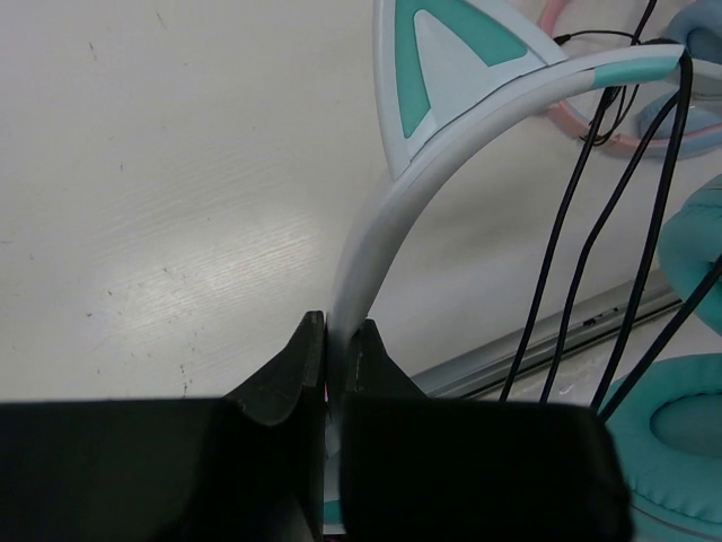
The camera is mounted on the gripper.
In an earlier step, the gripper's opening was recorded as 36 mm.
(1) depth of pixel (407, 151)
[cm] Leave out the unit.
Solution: 11.1
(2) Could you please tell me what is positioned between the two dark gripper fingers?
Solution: A curved white headband is between the two dark gripper fingers.
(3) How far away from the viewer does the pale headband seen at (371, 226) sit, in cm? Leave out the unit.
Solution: 11.5
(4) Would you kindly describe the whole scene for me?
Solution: A dark gripper is at the white band of a headset with a teal and white cat ear and teal padded cups, above a pale, scuffed surface. Black cables hang across the right side, where a metal rail also runs along the surface. Part of a pink and blue object, which looks like another headset, is visible in the top right corner.
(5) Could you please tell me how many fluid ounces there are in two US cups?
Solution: There are 16 US fluid ounces in two US cups.
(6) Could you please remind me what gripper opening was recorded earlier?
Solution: The gripper opening was recorded as 36 mm.
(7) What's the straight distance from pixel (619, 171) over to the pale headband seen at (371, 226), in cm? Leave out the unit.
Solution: 40.4
